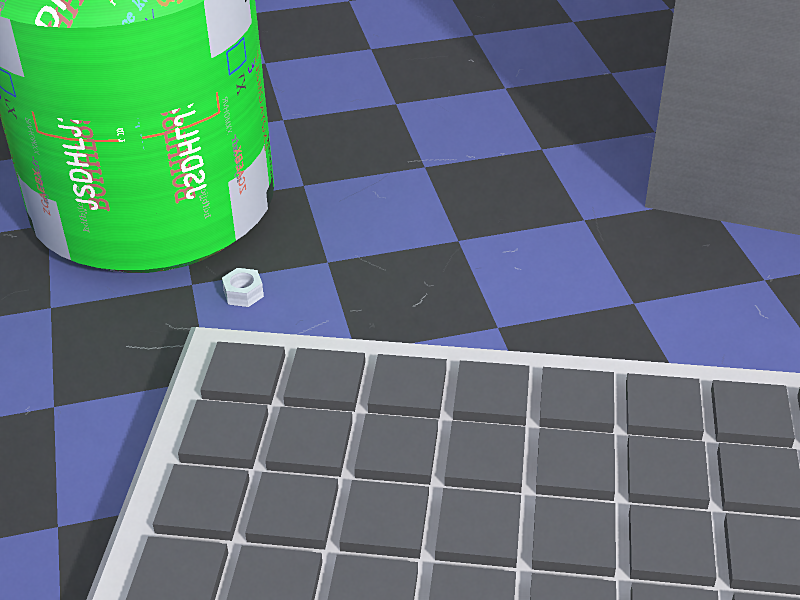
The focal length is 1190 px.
**Question:** Check which of the nut at (240,281) and the spot at (213,408) is farther from the camera.
**Answer:** nut at (240,281)

**Question:** How far off is the spot at (595,338) from whoever took this picture in inches? Roughly is fine.
**Answer:** 12

**Question:** How much is the distance from the spot at (595,338) to the nut at (240,281) in inches? Roughly is fine.
**Answer:** 4

**Question:** Give the depth of the spot at (786,573) relative to the camera. Use inches. Roughly is fine.
**Answer:** 9

**Question:** Compute the depth of the spot at (7,538) in camera coordinates. Use inches. Roughly is fine.
**Answer:** 10

**Question:** what depth is the spot at (580,406) at
Use inches. Roughly is fine.
**Answer:** 10

**Question:** Tell me how far into the scene the spot at (106,482) sits, measured from the camera. Use inches. Roughly is fine.
**Answer:** 11

